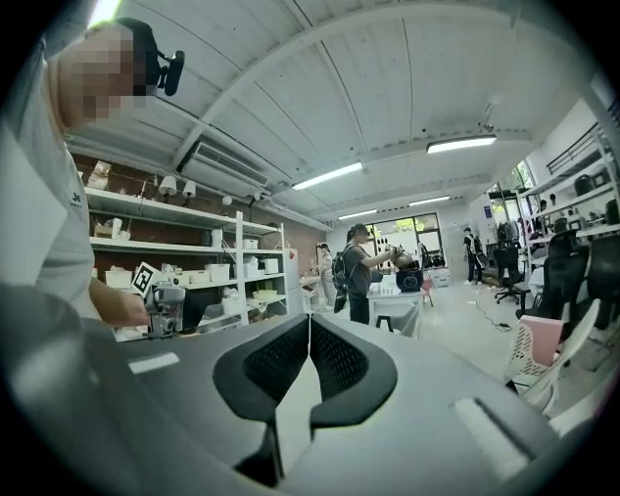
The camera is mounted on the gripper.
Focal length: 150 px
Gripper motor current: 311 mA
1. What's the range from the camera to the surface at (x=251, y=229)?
2.44 m
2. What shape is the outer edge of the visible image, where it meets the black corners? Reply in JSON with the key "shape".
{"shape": "round"}
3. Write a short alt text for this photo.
Fisheye view of people working in a white-ceilinged workshop lined with shelves.
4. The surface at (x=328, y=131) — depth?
1.68 m
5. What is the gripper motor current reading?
The gripper motor current is 311 mA.
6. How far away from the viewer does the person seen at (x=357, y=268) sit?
1.47 m
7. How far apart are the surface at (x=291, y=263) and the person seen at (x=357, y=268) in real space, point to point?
1.78 m
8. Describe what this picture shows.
A wide-angle view from a gripper shows a bright workshop with shelves along the walls, several people standing at work, and black gripper fingers in the foreground.
